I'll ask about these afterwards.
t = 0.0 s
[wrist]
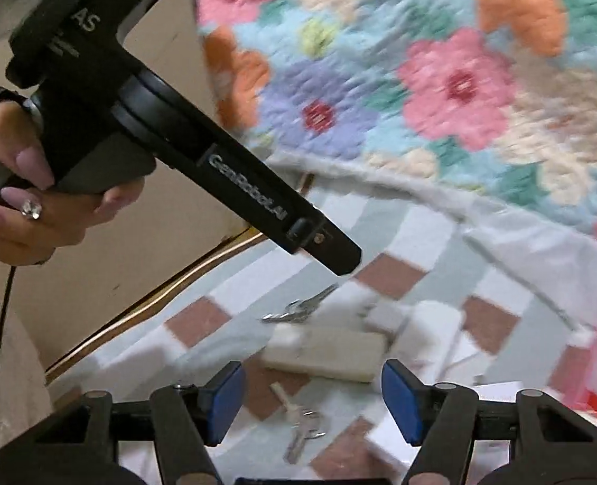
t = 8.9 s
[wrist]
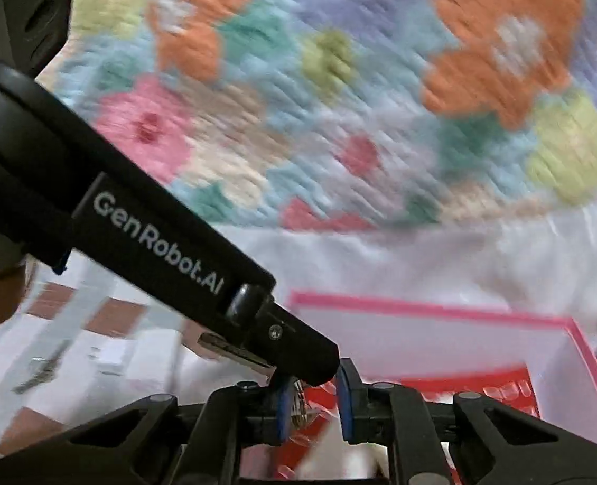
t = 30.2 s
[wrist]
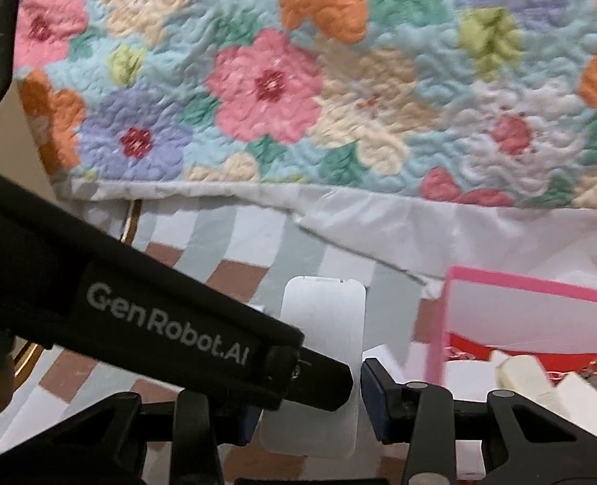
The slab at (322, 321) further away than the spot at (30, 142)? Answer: no
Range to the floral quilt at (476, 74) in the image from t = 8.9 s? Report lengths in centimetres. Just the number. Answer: 27.8
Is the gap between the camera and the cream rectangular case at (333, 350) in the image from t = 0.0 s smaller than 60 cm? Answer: yes
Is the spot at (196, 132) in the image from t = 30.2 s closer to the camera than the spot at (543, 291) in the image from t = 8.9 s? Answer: no
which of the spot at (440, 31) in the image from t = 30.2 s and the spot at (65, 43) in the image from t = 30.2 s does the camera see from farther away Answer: spot at (65, 43) in the image from t = 30.2 s
